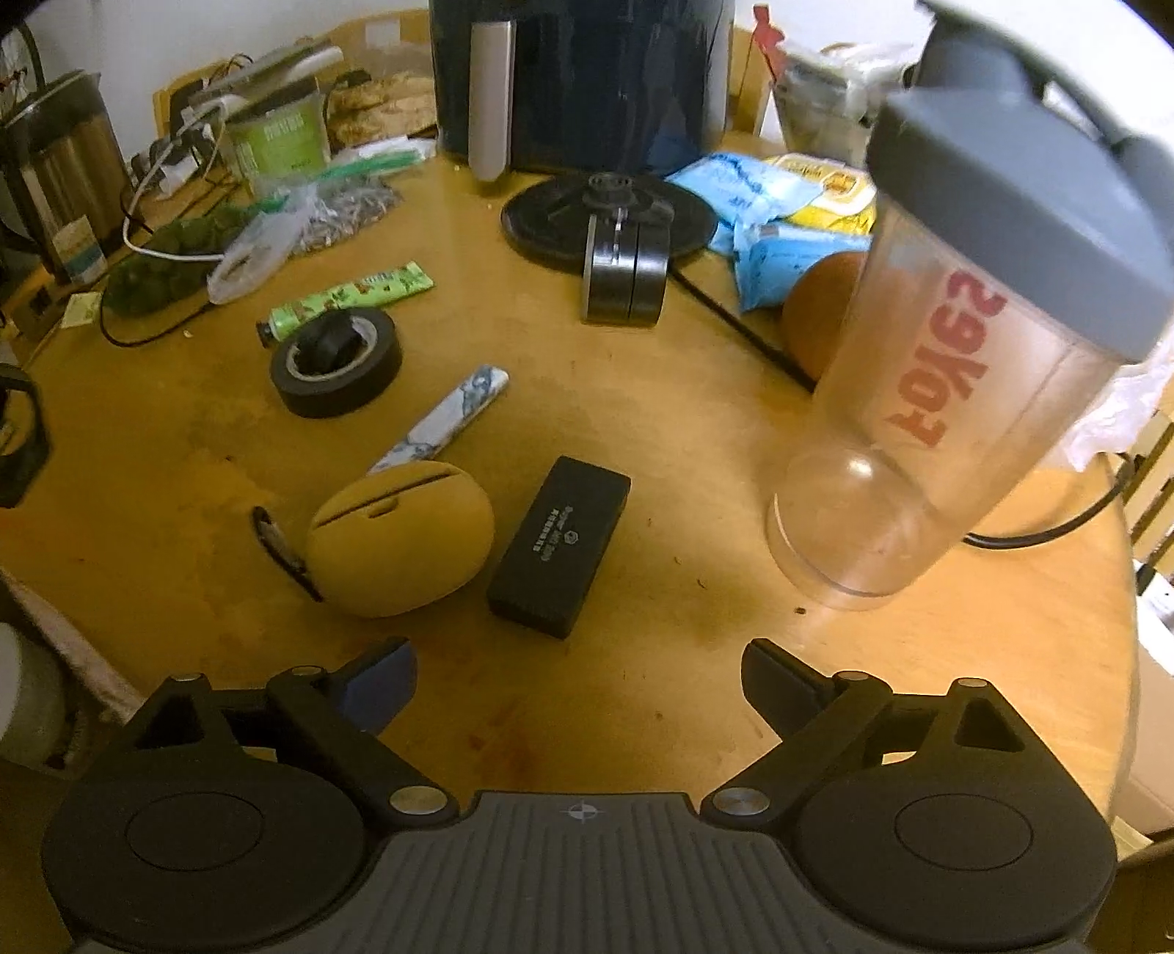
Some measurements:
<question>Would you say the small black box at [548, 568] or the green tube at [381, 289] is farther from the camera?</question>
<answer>That would be the green tube.</answer>
